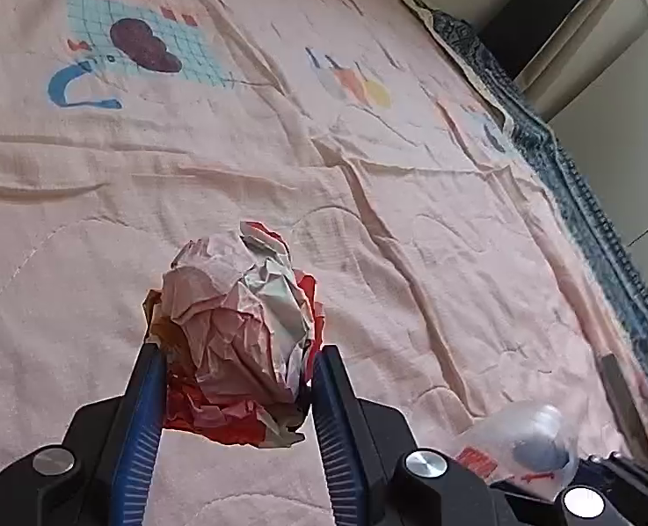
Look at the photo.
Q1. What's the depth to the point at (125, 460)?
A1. 8.1 cm

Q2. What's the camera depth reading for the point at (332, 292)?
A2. 29.3 cm

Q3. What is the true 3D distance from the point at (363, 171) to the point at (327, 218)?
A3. 7.6 cm

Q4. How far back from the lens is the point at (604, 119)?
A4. 158.9 cm

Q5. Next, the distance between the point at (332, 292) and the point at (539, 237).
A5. 40.3 cm

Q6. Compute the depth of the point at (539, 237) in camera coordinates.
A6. 60.5 cm

